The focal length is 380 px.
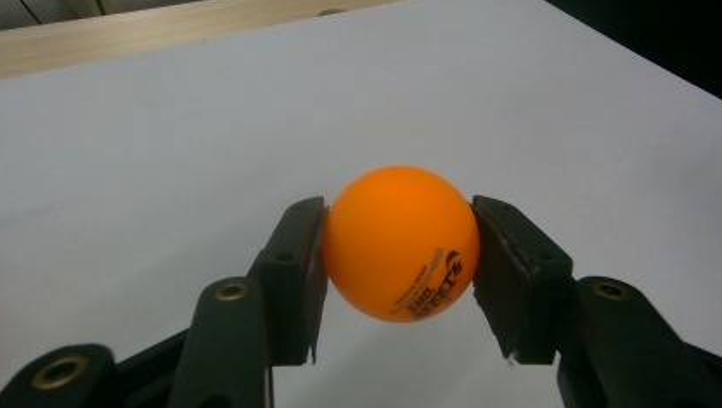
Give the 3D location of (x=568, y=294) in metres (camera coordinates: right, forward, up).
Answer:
(0.037, 0.067, -0.016)

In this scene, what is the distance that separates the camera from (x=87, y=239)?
0.183 metres

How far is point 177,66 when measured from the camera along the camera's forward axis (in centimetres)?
27.2

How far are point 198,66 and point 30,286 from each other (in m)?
0.179

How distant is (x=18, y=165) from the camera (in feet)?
0.663

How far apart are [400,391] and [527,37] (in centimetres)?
38.0

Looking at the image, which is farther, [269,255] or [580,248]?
[580,248]

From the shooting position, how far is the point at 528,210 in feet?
0.795

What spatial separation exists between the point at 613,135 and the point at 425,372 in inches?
10.41

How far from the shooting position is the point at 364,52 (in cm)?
32.4

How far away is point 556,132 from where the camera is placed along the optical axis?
0.985 ft

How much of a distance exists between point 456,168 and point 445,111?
2.38 inches

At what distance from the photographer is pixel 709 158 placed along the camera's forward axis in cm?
31.0

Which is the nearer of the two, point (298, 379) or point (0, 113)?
point (298, 379)

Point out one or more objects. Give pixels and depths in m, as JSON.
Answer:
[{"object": "ball", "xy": [400, 244], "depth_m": 0.069}]

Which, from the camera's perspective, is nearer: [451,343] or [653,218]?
[451,343]

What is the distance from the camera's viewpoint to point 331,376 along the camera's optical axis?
6.41 inches

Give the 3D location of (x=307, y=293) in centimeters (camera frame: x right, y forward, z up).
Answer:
(-1.0, 7.3, -1.7)
